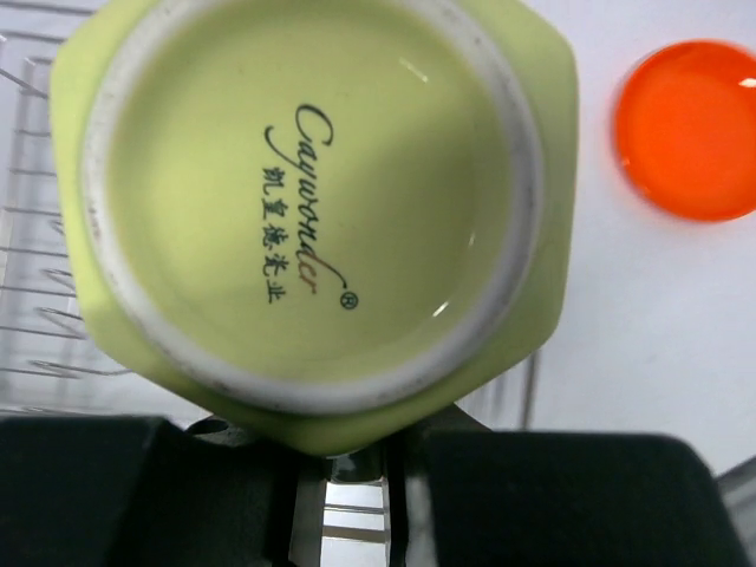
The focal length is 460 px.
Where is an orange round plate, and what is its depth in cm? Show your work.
Pixel: (686, 109)
Endpoints: (685, 43), (685, 217)
Size in pixels = 217 - 43 = 174 px
Real size ~ 14.6 cm
Distance from the camera = focal length * real size / size in pixels = 460 * 14.6 / 174 = 38.6 cm
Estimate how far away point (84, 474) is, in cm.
3.2
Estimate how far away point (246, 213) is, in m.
0.057
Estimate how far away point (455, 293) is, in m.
0.061
